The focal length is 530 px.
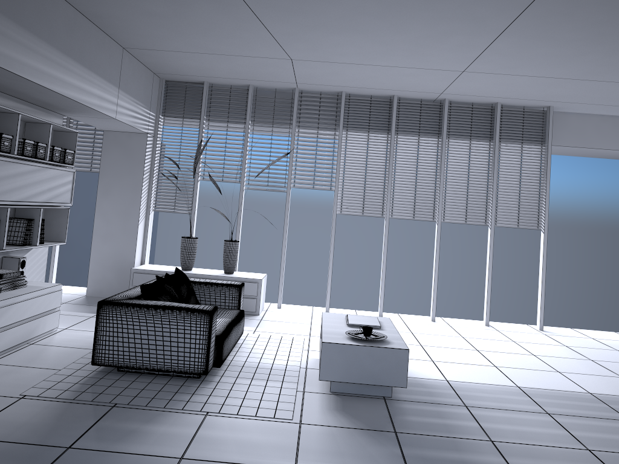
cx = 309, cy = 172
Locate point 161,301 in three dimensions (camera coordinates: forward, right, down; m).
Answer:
(4.16, -1.15, 1.01)

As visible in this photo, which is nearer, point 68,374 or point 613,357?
point 68,374

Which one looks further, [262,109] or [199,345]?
[262,109]

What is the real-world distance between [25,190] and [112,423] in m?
2.63

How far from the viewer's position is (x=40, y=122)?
5.25 meters

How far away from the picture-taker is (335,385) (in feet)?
13.2

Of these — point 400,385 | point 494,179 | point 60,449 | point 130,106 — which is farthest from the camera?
point 494,179

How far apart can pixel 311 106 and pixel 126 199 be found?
283 cm

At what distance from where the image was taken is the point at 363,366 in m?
3.94

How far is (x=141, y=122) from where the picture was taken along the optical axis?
6.91 metres

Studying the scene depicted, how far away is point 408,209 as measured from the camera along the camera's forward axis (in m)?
7.42

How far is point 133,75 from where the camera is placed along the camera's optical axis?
652cm

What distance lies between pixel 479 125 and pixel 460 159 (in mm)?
545

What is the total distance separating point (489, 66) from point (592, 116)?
113 inches

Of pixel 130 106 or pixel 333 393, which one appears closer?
pixel 333 393

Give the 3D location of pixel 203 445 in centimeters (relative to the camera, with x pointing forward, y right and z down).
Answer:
(297, -59, 152)

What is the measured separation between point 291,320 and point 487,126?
3792mm

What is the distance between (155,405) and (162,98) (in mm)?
4921

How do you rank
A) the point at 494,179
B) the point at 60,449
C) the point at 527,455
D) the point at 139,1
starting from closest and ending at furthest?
the point at 60,449
the point at 527,455
the point at 139,1
the point at 494,179

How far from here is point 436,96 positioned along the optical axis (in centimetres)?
736

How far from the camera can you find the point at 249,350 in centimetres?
500

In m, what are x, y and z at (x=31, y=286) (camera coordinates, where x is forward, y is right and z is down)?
(4.97, -2.60, 1.06)

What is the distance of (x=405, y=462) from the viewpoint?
296 cm
